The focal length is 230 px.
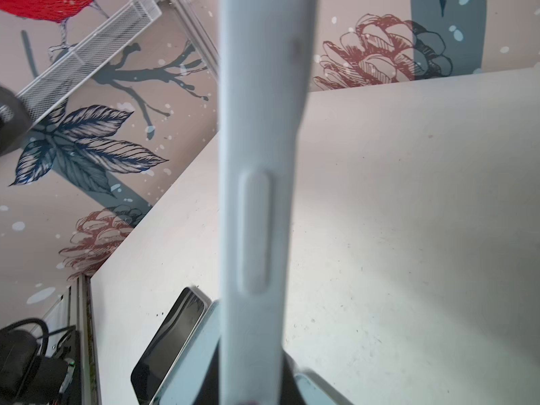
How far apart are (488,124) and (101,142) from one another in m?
0.795

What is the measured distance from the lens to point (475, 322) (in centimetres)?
21.0

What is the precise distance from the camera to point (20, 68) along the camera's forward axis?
0.458 meters

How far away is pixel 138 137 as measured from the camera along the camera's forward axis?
0.648 m

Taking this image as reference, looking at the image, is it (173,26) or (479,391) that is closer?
(479,391)

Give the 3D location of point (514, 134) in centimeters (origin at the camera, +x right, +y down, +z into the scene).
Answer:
(27.5, -7.3, 28.6)

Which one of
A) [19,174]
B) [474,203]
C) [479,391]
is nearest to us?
[479,391]

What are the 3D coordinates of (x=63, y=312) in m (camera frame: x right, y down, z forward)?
(-0.541, 0.270, 0.548)

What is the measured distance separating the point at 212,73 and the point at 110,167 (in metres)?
0.429

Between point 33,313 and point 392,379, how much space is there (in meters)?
0.864

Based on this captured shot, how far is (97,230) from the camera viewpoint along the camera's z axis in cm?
63.4

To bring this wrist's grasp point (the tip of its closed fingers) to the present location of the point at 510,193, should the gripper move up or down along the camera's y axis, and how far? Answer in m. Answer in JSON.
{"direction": "up", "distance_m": 0.058}

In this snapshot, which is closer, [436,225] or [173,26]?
[436,225]

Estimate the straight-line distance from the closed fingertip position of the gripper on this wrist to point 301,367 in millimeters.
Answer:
194

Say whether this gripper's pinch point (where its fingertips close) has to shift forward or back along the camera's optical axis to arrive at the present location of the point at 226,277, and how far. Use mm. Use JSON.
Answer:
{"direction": "back", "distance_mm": 54}

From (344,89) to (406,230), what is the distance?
1.144ft

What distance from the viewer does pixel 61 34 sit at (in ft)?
1.603

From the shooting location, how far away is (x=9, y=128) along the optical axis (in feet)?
0.470

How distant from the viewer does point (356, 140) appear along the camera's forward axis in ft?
1.323

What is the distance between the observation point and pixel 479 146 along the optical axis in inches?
11.70

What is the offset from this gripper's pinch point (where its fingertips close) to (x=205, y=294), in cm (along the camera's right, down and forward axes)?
(-9.7, 9.0, 26.8)

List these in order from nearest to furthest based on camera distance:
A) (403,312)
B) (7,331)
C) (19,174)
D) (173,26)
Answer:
(403,312) < (7,331) < (19,174) < (173,26)

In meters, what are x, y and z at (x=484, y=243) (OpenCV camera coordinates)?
(0.203, 0.036, 0.239)

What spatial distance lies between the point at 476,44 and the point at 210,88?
0.657 metres

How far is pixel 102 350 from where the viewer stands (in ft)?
1.316

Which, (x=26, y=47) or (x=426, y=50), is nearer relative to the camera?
(x=426, y=50)

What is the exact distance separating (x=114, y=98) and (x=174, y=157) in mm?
222
